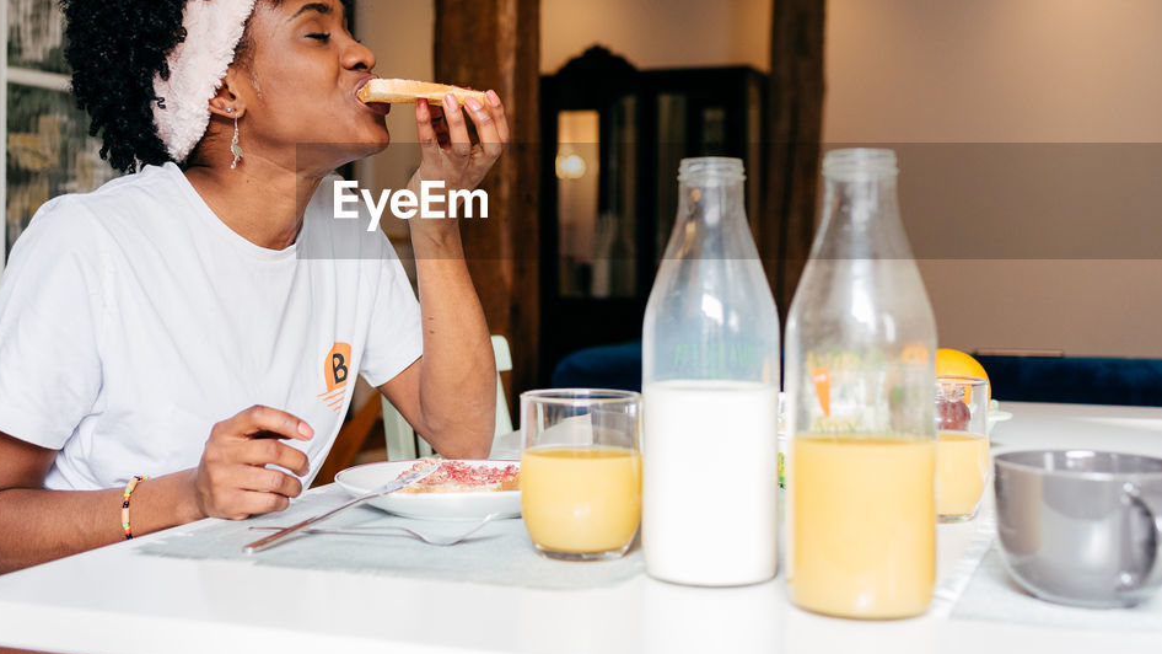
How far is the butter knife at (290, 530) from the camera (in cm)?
97.8
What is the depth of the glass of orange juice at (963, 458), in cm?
98.1
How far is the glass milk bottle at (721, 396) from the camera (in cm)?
77.6
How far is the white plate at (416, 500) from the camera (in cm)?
96.1
